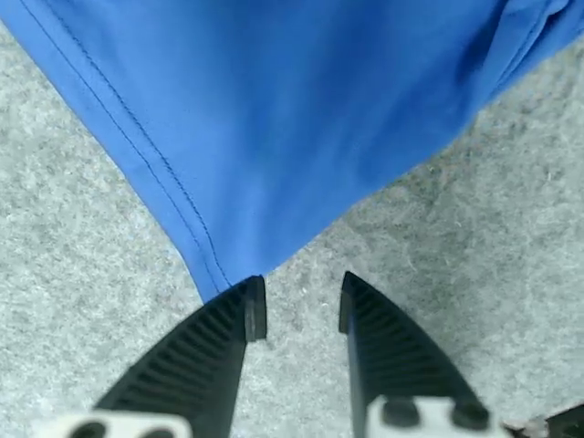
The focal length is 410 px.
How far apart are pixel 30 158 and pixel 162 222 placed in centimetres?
6.1

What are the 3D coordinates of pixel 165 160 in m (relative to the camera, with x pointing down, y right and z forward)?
(-0.026, -0.055, 0.181)

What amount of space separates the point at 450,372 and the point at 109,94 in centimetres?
15.9

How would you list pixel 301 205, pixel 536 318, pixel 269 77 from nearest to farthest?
pixel 269 77 → pixel 301 205 → pixel 536 318

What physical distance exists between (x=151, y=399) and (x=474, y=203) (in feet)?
0.545

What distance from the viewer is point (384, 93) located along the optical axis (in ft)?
0.559

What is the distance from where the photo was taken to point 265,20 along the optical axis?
158 millimetres

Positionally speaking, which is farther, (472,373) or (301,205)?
(472,373)

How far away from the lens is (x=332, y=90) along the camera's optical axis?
0.556ft

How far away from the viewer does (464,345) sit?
0.232 m

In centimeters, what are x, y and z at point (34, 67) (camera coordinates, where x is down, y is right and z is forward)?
(-6.1, -10.2, 16.4)

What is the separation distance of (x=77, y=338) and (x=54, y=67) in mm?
138

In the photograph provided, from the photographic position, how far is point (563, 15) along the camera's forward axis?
155 mm

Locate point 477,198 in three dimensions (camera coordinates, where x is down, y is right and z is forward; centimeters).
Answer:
(-1.0, 8.8, 19.3)

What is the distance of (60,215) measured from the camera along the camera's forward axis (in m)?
0.190

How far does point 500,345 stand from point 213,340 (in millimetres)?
194

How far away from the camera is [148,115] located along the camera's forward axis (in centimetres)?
17.2

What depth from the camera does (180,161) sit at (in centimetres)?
18.1

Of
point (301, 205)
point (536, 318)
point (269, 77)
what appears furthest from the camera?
point (536, 318)

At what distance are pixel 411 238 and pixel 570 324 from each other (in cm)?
11.1

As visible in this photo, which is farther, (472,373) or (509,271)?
(472,373)

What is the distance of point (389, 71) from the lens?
16.7 centimetres
